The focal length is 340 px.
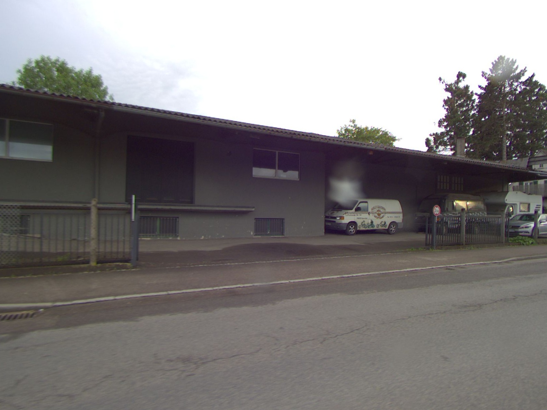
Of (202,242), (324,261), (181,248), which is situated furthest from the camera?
(202,242)

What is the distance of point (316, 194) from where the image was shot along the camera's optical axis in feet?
56.4

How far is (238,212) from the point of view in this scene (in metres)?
15.2

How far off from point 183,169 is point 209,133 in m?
1.84

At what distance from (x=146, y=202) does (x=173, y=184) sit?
164 centimetres

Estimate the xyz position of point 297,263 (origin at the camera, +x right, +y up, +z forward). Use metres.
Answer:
(0.66, -1.57, 9.51)

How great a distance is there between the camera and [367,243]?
544 inches

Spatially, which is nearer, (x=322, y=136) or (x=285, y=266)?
(x=285, y=266)

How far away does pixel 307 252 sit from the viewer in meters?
11.3

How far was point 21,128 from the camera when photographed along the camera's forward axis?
459 inches

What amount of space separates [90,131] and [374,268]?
35.4 ft

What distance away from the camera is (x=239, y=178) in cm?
1526

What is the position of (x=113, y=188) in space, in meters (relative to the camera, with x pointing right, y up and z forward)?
(-5.99, 0.60, 12.81)

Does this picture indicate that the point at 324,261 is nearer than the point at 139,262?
No

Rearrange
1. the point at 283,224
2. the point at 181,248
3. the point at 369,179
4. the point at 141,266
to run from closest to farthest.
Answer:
the point at 141,266 < the point at 181,248 < the point at 283,224 < the point at 369,179

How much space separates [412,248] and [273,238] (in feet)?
18.0

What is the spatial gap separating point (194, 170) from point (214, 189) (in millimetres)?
1140

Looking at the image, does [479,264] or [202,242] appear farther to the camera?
[202,242]

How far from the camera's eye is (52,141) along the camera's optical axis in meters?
11.9

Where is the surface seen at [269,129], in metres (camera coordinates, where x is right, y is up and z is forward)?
(-0.14, 2.54, 11.94)

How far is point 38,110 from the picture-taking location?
1170 centimetres

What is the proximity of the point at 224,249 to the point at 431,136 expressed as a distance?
5004cm

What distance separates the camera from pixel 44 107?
1183 cm
